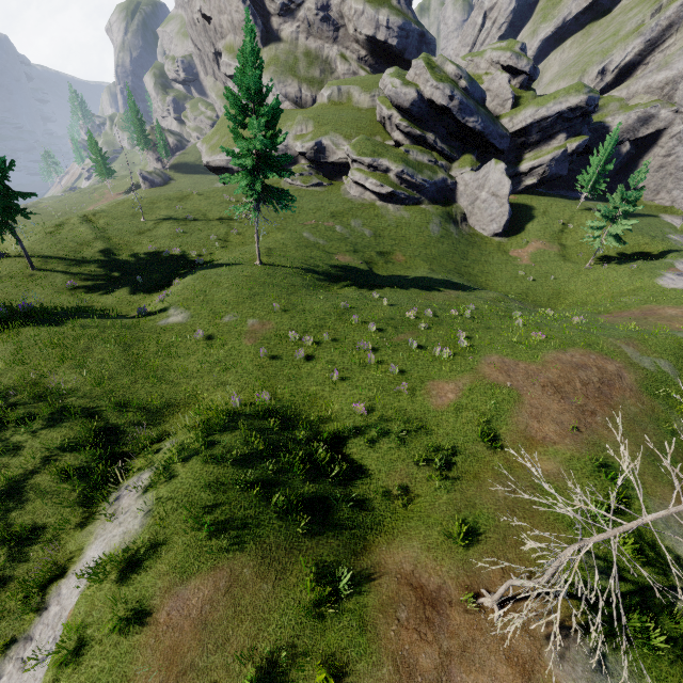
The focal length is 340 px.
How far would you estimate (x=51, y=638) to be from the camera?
8359mm

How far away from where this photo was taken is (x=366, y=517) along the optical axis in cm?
1191

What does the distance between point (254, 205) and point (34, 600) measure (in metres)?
23.1

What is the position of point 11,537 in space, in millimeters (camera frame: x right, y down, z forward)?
(-10443, 6191, 10797)

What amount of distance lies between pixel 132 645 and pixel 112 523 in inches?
152

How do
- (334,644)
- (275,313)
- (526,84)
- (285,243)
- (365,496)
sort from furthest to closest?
(526,84) > (285,243) > (275,313) > (365,496) > (334,644)

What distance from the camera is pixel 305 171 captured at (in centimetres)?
4866

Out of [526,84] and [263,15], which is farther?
[263,15]

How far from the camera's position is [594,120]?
5128cm

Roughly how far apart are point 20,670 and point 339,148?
178 ft

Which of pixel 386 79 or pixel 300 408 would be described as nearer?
pixel 300 408

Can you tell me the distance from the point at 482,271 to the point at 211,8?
68.0 meters

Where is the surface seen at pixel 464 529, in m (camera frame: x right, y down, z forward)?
(3.72, 5.68, 10.30)

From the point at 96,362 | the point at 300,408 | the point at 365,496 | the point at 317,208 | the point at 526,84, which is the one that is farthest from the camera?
the point at 526,84

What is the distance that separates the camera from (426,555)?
10.2 meters

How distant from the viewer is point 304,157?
51250 mm

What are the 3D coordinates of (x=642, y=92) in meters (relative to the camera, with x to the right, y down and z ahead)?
(44.61, -36.87, 50.53)

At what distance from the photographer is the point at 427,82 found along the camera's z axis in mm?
42594

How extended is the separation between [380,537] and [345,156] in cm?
5013

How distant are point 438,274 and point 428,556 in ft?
96.6

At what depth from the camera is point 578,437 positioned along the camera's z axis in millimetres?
14375

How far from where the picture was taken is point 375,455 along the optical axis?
1402cm

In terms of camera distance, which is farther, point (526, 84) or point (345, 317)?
point (526, 84)
